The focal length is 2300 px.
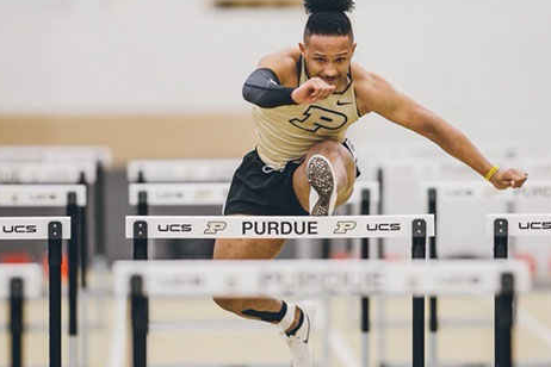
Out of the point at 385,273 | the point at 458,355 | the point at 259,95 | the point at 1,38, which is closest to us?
the point at 385,273

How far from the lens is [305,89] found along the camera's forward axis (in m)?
8.99

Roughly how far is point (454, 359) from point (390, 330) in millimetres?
2901

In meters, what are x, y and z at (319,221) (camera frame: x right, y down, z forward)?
(0.18, 0.15, 9.45)

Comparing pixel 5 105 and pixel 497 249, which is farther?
pixel 5 105

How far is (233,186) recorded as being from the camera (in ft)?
36.9

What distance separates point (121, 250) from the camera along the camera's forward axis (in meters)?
26.9

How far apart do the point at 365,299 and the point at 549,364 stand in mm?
4123

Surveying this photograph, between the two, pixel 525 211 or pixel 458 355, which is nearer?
pixel 458 355

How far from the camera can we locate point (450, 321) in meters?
20.1

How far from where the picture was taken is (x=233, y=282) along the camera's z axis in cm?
767

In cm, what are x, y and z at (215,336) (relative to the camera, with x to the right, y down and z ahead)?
(-52, 132, 1983)

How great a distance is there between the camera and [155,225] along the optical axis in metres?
9.56

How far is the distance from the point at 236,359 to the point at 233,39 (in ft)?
29.8

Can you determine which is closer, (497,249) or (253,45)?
(497,249)

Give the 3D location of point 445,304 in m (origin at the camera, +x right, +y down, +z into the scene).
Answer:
(1.73, 1.23, 23.35)

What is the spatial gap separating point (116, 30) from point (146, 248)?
16479mm

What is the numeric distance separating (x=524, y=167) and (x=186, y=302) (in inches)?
283

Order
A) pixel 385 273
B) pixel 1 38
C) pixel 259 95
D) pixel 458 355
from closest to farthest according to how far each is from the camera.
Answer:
pixel 385 273 < pixel 259 95 < pixel 458 355 < pixel 1 38

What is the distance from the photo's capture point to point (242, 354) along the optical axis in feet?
59.1

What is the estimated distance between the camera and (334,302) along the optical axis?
23737 mm

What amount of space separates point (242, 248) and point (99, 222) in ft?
31.9

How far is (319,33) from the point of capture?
998 centimetres
